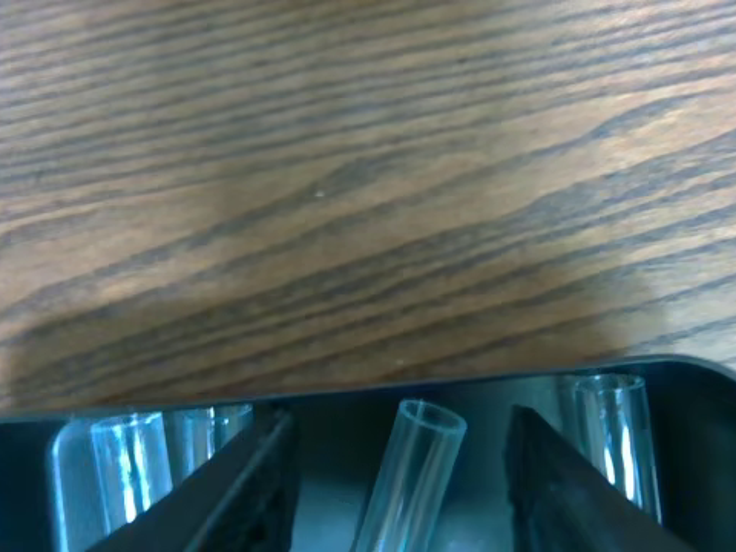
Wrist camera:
Question: How much should the hand move up or down, in its own frame, to line up with the tray at column 718, row 402?
Answer: Up by 4 millimetres

Question: With respect to the gripper, is the tray at column 718, row 402 located on the left or on the right?
Answer: Right

Question: What's the approach distance from the fingertips to the tray at column 718, row 402?
Answer: 6 millimetres

